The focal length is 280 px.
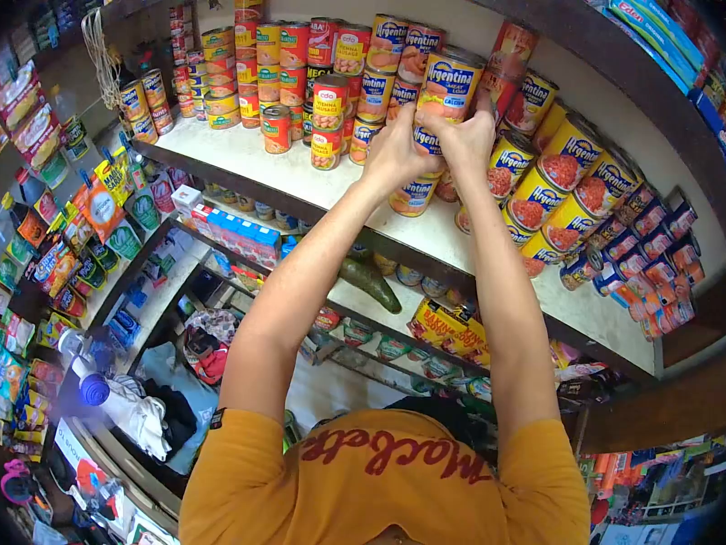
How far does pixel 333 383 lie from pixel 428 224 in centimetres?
105.6

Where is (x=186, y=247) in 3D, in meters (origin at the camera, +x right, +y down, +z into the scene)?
(-0.736, -0.105, 0.991)

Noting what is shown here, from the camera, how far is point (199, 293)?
3.827 feet

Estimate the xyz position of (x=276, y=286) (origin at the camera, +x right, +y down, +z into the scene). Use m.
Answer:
(-0.090, 0.015, 0.280)

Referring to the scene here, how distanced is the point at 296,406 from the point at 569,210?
1315mm

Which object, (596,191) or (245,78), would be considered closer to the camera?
(596,191)

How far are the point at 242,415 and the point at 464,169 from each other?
32.8cm

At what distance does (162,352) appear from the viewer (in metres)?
0.808

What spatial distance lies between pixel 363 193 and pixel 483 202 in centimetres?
13.2

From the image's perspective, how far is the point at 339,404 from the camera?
1.215 meters

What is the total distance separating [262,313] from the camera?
270 mm

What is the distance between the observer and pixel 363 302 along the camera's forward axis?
27.61 inches

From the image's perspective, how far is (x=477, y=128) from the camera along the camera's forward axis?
0.859ft

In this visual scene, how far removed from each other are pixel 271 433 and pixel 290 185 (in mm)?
349

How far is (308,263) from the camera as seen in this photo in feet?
0.945

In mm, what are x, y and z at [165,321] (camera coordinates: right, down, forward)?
(-803, 200, 916)

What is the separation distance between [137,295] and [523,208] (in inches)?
48.74

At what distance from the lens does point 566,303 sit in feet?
1.389

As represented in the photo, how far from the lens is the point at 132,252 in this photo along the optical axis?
602 mm
